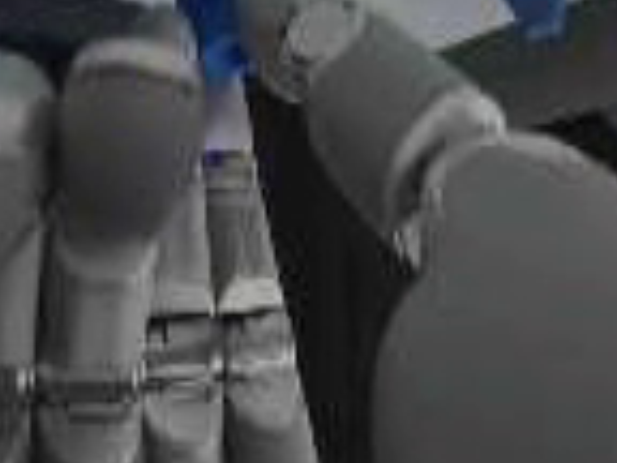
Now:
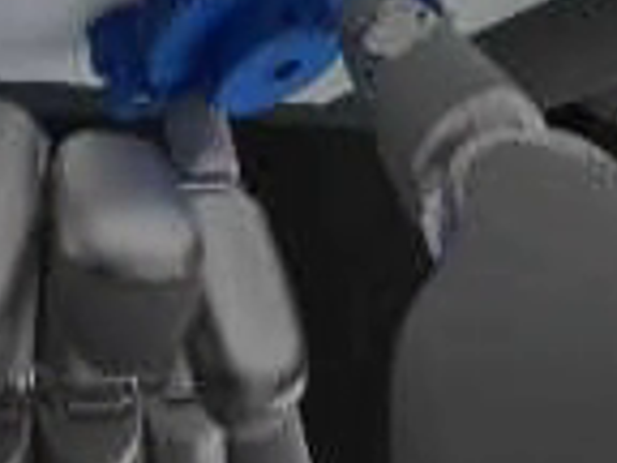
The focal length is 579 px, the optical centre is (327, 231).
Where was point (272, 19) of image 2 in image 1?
moved
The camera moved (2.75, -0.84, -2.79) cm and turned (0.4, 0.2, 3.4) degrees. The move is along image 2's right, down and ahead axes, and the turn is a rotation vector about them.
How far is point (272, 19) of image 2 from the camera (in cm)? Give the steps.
In image 1: it moved, so can't triangulate
Depth ≈ 12.3 cm
